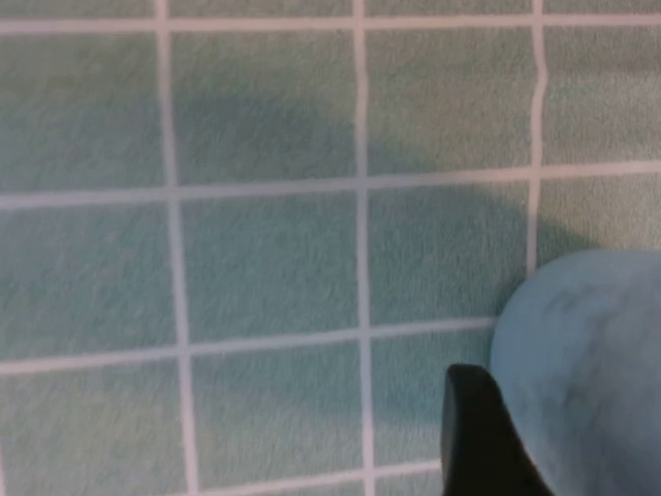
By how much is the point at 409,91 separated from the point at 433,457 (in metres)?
0.099

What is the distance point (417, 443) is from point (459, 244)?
2.20 inches

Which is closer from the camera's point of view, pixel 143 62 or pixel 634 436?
pixel 634 436

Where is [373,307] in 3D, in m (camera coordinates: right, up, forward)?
(0.011, -0.014, 0.165)

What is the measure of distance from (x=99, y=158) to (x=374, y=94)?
0.068 meters

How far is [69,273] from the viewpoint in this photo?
0.151 m

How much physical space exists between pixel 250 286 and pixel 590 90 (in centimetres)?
10.2

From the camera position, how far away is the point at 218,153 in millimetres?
153

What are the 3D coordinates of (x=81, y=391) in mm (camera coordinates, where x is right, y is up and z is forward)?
(-62, -34, 155)

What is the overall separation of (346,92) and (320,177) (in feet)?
0.072

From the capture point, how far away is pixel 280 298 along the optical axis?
16.0 centimetres

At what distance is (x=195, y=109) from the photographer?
0.495ft

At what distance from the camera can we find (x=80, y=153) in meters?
0.148

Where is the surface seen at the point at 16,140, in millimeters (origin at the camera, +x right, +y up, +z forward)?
(-73, 26, 145)

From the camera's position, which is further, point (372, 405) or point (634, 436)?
point (372, 405)

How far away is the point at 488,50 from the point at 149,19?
3.27 inches

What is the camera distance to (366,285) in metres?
0.164

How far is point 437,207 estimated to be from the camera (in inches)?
6.46

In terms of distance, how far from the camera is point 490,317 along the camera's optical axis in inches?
6.72

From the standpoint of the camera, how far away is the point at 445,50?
0.521ft
